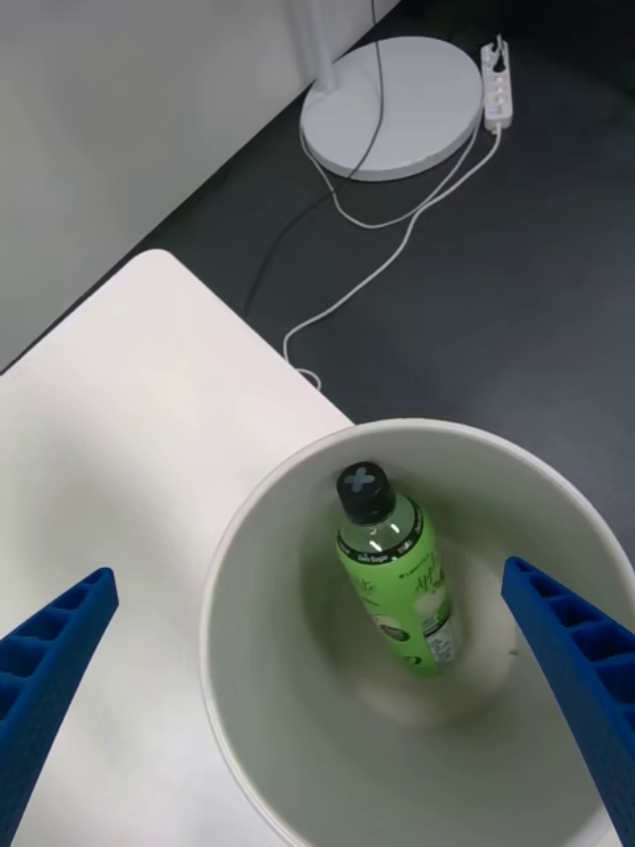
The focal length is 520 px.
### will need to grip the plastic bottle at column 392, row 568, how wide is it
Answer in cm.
5.9 centimeters

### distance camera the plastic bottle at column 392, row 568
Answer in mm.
306 millimeters

